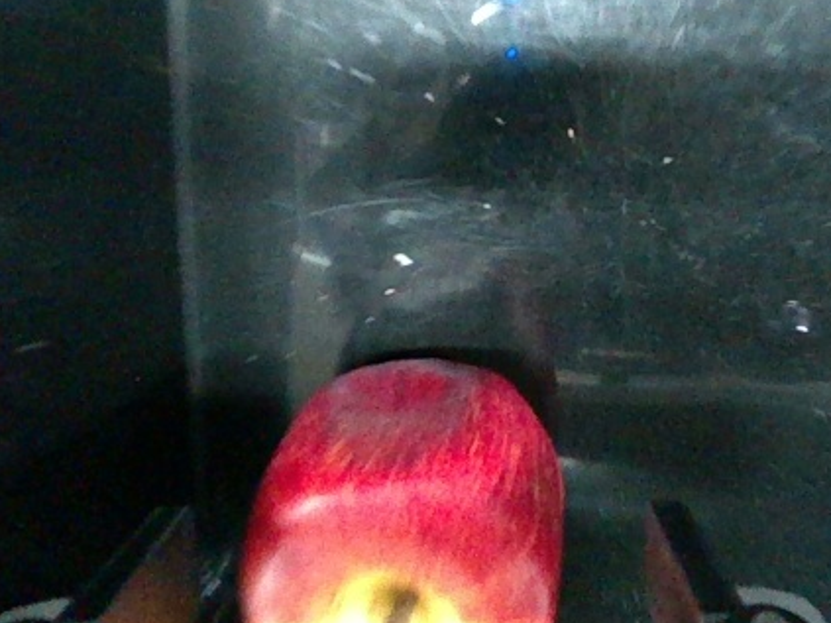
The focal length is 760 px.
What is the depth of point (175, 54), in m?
0.17
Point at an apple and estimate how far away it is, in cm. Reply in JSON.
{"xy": [403, 537], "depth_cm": 13.8}
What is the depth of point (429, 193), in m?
0.18
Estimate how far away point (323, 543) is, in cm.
13.8
